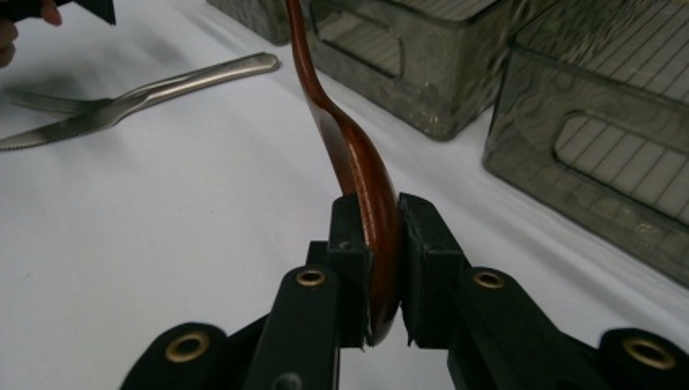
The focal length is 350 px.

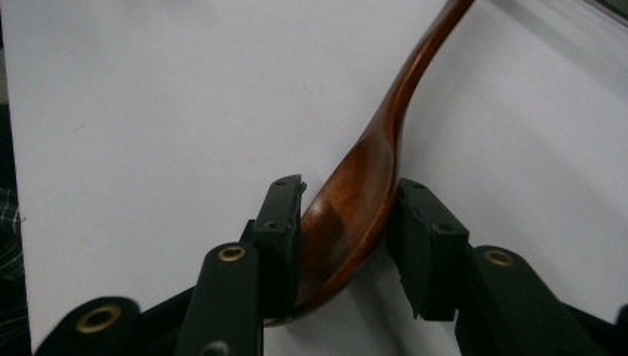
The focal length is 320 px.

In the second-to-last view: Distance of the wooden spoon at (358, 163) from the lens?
approx. 0.090 metres

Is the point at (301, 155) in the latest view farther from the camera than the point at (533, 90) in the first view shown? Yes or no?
no

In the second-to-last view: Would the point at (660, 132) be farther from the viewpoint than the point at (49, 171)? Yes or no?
no

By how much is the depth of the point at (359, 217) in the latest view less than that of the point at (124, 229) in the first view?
0.122 metres

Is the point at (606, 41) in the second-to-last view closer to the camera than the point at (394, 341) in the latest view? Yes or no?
no

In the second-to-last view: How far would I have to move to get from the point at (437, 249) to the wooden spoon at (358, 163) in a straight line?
approx. 0.031 metres

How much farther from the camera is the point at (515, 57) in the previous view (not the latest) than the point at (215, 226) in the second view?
0.030 metres

